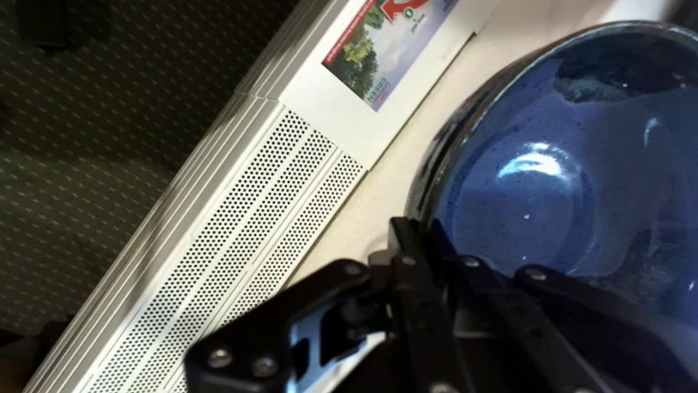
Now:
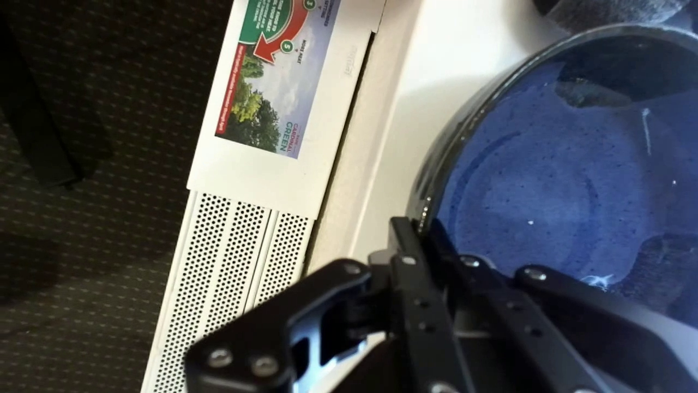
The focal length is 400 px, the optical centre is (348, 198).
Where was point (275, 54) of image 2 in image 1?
[396, 15]
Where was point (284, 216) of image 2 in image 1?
[345, 158]
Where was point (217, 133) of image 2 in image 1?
[324, 62]
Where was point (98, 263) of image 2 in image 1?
[49, 144]
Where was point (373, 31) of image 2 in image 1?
[474, 32]
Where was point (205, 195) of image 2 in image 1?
[290, 112]
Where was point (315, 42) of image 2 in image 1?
[431, 20]
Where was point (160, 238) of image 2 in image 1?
[127, 142]
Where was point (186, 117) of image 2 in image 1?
[200, 32]
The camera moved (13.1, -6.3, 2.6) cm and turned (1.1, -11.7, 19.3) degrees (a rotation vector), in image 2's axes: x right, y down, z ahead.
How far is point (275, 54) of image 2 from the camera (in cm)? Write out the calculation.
Same point in image 1: (396, 15)
Lens distortion: small
With the camera's turn undone = (396, 15) rotated by (-1.1, 11.7, -19.3) degrees = (415, -1)
Shift in x = 415 - 275 = 140 px
Pixels from centre = 415 - 348 = 67 px
Depth = (focal length * move right - pixels from centre * move ahead) / shift = (400 * 13.1 - 67 * 2.6) / 140 = (5240 - 174.2) / 140 = 5065.8 / 140 = 36.2 cm
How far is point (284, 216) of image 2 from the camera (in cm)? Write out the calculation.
Same point in image 1: (345, 158)
Lens distortion: small
With the camera's turn undone = (345, 158) rotated by (-1.1, 11.7, -19.3) degrees = (414, 155)
Shift in x = 414 - 284 = 130 px
Pixels from centre = 414 - 348 = 66 px
Depth = (focal length * move right - pixels from centre * move ahead) / shift = (400 * 13.1 - 66 * 2.6) / 130 = (5240 - 171.6) / 130 = 5068.4 / 130 = 39.0 cm
